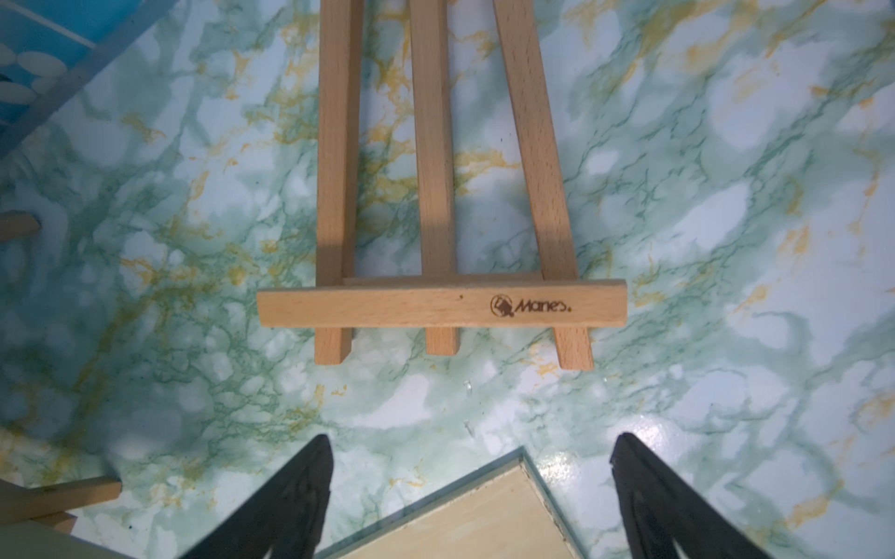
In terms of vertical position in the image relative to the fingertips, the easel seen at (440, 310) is further up.
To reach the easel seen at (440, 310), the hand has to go left.
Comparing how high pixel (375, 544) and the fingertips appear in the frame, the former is lower.
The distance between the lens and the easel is 154 millimetres.
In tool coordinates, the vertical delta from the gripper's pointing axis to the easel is 4 millimetres up.
